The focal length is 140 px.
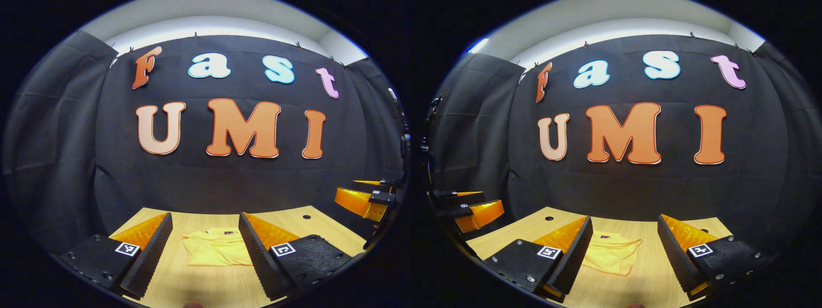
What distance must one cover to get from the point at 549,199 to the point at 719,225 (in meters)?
1.013

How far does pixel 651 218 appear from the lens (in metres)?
0.623

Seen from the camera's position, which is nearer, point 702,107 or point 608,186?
point 702,107

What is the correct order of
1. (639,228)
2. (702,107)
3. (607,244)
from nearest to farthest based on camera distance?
(607,244) → (702,107) → (639,228)

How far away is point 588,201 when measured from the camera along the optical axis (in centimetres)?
70.5

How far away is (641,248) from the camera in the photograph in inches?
15.81

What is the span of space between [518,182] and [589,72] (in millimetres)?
895

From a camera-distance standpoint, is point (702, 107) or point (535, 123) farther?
point (535, 123)

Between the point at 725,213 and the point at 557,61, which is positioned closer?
the point at 725,213

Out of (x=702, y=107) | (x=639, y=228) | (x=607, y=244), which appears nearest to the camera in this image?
(x=607, y=244)

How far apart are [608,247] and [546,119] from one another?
2.642 feet

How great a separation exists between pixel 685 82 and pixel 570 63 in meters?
0.687

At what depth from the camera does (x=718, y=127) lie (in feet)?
1.586

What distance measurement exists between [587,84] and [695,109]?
0.552m

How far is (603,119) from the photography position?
0.625m

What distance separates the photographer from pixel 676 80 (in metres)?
0.517

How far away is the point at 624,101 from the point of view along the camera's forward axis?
0.594 meters

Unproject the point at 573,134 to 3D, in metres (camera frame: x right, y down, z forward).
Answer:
(-0.221, -0.115, 0.681)

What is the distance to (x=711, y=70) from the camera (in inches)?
17.70

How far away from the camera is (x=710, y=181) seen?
0.521 m

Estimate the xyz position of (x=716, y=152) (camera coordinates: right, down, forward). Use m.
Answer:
(0.452, -0.009, 0.500)

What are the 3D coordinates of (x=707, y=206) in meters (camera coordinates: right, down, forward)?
(0.462, 0.304, 0.537)

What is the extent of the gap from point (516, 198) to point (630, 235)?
0.803m
